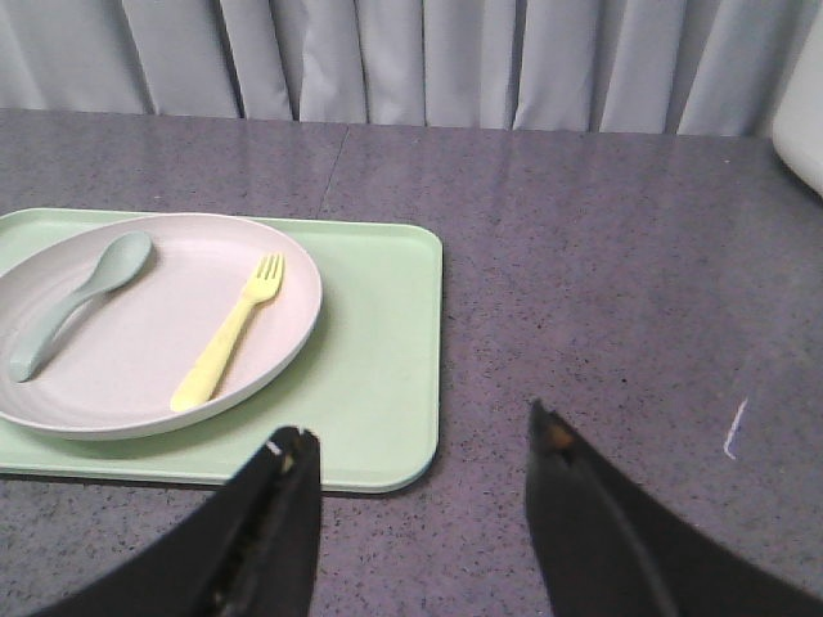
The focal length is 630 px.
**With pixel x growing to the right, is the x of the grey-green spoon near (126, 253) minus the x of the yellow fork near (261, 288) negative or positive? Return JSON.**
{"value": "negative"}

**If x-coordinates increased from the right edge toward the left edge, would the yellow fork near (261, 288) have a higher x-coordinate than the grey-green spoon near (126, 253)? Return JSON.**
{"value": "no"}

